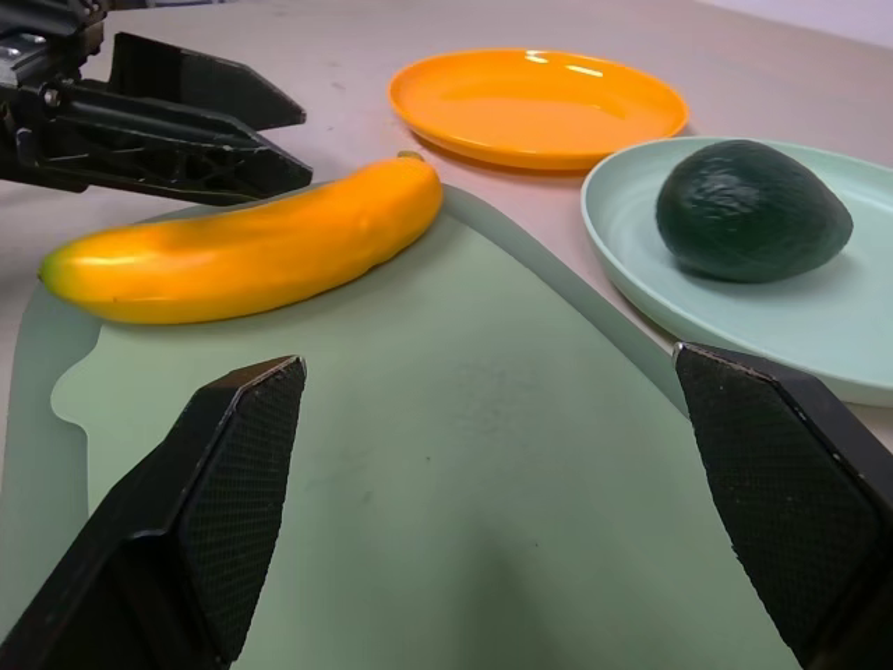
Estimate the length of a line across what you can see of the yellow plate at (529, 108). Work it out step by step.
Real size ≈ 18.9 cm
Edge pixels: (390, 98), (685, 121)
Size in pixels = √((685 − 390)² + (121 − 98)²) = 296 px
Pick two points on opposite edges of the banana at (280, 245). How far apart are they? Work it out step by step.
Real size ≈ 14.6 cm
Edge pixels: (68, 301), (440, 204)
Size in pixels = √((440 − 68)² + (301 − 204)²) = 384 px
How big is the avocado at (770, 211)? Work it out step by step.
Real size ≈ 7.3 cm
Edge pixels: (656, 211), (847, 211)
Size in pixels = 847 − 656 = 191 px
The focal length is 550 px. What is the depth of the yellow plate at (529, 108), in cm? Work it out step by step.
Distance from the camera = focal length × real size ÷ size in pixels = 550 × 18.9 ÷ 296 = 35.1 cm
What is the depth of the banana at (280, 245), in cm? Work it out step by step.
Distance from the camera = focal length × real size ÷ size in pixels = 550 × 14.6 ÷ 384 = 20.9 cm
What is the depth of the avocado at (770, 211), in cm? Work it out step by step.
Distance from the camera = focal length × real size ÷ size in pixels = 550 × 7.3 ÷ 191 = 21.0 cm
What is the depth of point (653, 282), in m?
0.227
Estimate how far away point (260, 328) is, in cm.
20.5
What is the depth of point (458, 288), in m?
0.228
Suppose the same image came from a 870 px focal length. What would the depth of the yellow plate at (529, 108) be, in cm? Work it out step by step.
Distance from the camera = focal length × real size ÷ size in pixels = 870 × 18.9 ÷ 296 = 55.6 cm
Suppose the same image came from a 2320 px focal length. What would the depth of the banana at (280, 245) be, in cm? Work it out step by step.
Distance from the camera = focal length × real size ÷ size in pixels = 2320 × 14.6 ÷ 384 = 88.2 cm
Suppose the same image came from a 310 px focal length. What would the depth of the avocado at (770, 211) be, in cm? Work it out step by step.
Distance from the camera = focal length × real size ÷ size in pixels = 310 × 7.3 ÷ 191 = 11.8 cm
